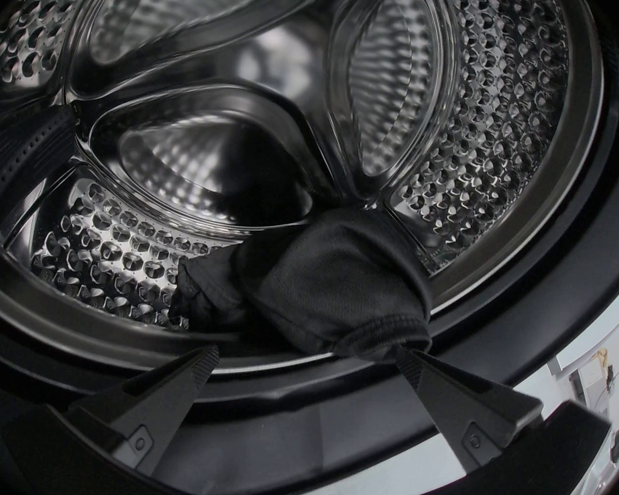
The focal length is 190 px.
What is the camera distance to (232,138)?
0.634 ft

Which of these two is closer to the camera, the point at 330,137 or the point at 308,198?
the point at 330,137

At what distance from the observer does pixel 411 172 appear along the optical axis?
293 millimetres

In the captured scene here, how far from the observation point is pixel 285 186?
0.26 meters

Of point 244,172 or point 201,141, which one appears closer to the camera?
point 201,141

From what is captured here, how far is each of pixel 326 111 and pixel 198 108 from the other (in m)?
0.14

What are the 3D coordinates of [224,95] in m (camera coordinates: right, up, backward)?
(-0.085, 0.156, -0.153)

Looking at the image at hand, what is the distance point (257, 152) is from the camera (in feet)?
0.71

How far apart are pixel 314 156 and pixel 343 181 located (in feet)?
0.20

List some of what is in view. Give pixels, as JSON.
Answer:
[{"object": "drum", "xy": [406, 121]}, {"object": "garment", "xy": [333, 282]}]

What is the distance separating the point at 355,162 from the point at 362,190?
0.05 m

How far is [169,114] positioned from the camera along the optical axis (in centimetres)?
14.8

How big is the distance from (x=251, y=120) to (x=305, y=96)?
6.4 cm

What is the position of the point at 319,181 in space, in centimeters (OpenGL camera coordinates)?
(1.5, 9.6, -27.1)

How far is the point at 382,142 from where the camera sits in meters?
0.26

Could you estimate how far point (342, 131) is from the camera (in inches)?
8.39

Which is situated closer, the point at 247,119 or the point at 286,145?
the point at 247,119

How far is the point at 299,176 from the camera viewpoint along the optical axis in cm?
25.7
